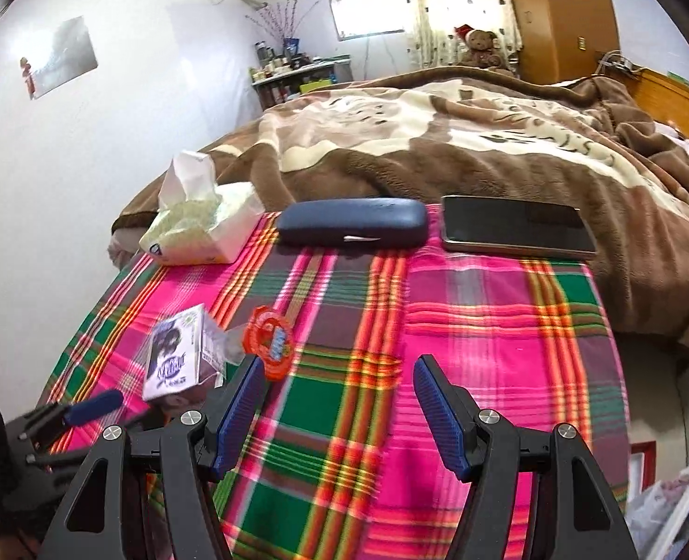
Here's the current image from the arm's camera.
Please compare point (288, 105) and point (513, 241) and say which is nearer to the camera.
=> Point (513, 241) is the nearer one.
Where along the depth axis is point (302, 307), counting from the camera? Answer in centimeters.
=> That's 22.8 centimeters.
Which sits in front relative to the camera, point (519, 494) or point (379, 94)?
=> Should be point (519, 494).
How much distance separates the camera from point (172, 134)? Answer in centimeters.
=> It's 125.9 centimeters away.
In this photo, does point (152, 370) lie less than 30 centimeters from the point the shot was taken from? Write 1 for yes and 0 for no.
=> 1
